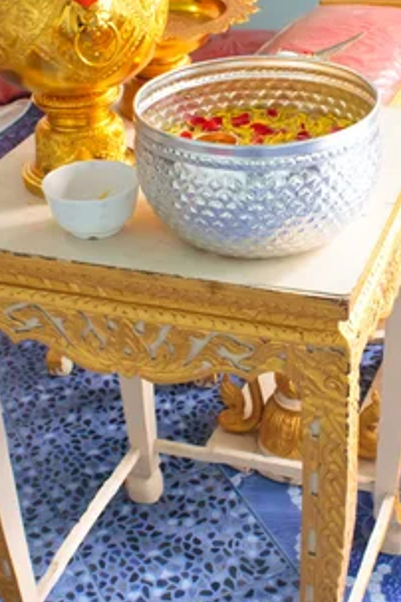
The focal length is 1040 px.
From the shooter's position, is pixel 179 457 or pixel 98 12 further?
pixel 179 457

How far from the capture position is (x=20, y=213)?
107 centimetres

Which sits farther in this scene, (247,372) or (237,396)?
(237,396)

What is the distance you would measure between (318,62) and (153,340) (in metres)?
0.33

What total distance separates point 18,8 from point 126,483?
3.04ft

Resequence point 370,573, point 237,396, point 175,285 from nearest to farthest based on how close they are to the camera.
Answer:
point 175,285, point 370,573, point 237,396

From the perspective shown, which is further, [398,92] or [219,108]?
[398,92]

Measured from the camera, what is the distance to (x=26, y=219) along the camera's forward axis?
1054 mm

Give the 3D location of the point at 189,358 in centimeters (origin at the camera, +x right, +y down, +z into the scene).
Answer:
(-1, 5, 100)

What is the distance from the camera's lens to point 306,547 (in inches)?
42.7

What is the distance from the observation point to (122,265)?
96 cm

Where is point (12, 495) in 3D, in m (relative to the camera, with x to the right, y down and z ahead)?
(-0.22, 0.23, 1.26)

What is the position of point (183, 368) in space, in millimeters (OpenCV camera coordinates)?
(-16, 64, 1009)

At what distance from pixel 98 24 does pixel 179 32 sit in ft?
1.13

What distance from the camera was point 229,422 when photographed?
1.73 metres

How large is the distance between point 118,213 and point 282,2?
2294mm

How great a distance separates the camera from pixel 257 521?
164 cm

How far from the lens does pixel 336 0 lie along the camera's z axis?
6.95 ft

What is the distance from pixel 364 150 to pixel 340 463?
11.9 inches

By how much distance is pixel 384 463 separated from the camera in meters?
1.51

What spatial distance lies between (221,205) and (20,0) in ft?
0.97

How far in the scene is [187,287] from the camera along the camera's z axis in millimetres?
941

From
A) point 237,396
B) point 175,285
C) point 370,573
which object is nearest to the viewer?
point 175,285
